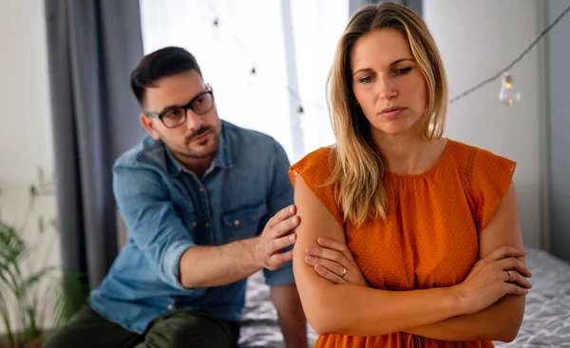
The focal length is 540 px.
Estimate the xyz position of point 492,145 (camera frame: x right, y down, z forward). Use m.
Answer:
(0.88, -0.12, 2.28)

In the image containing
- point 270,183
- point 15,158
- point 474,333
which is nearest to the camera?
point 474,333

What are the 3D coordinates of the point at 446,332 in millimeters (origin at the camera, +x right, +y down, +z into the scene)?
(307, 300, 1025)

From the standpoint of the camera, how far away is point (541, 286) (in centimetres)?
194

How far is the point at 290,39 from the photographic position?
2.58m

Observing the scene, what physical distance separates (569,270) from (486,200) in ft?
4.01

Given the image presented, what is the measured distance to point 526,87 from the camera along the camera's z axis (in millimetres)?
2344

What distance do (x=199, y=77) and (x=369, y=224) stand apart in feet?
2.63

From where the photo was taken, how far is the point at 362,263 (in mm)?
1113

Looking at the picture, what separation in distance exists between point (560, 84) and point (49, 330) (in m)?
2.63

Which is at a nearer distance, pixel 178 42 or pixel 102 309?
pixel 102 309

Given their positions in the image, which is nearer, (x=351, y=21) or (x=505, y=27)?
(x=351, y=21)

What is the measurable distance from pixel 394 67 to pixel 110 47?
180 cm

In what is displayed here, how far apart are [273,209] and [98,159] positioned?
3.94 ft

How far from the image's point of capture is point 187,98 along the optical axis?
1.62 m

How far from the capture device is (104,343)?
1.67 meters

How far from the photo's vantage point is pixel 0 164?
105 inches

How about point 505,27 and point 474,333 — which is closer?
point 474,333

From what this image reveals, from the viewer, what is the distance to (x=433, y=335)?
1.04 metres

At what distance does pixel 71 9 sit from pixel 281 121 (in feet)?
3.57

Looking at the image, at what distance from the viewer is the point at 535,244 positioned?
2266mm

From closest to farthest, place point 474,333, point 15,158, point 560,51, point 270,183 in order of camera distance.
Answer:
point 474,333
point 270,183
point 560,51
point 15,158

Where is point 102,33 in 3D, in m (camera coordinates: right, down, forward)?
(-0.86, -0.66, 2.53)
